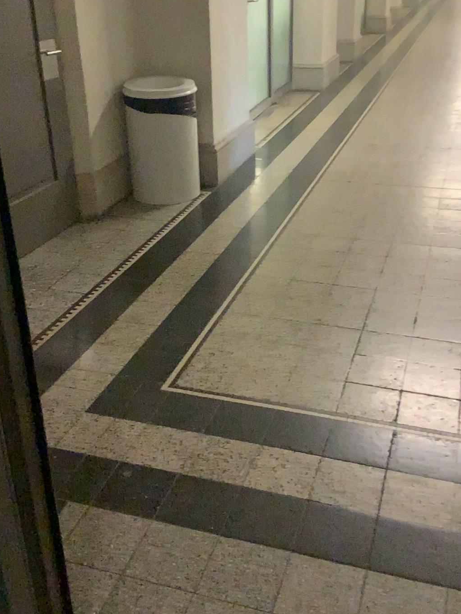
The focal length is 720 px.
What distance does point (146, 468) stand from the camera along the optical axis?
2.28 metres

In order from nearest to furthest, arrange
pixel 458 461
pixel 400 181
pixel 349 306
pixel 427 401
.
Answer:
pixel 458 461, pixel 427 401, pixel 349 306, pixel 400 181

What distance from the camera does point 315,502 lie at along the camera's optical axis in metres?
2.12

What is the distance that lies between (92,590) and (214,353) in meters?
1.17

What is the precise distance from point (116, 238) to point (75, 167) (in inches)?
19.4

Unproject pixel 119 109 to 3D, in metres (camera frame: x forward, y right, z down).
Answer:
(4.36, -0.69, -1.22)

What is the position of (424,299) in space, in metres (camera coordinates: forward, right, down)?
(3.23, 0.87, -0.03)

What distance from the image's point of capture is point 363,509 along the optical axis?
2.09 meters

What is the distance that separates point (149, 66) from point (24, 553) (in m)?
3.83

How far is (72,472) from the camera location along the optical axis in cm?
228

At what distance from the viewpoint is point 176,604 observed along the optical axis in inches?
71.6

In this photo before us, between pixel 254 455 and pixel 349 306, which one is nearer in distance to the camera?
pixel 254 455

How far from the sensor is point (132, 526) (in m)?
2.05

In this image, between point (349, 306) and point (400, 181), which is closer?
point (349, 306)

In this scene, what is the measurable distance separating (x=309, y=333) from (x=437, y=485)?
973mm

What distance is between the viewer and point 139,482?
7.27 feet

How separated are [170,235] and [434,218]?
1532mm

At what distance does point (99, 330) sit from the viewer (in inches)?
121

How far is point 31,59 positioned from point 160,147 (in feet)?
3.12

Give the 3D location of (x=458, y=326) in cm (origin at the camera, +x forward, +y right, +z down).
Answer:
(301, 95, 8)

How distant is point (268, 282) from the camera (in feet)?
11.3

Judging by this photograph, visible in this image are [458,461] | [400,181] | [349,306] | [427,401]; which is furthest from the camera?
[400,181]
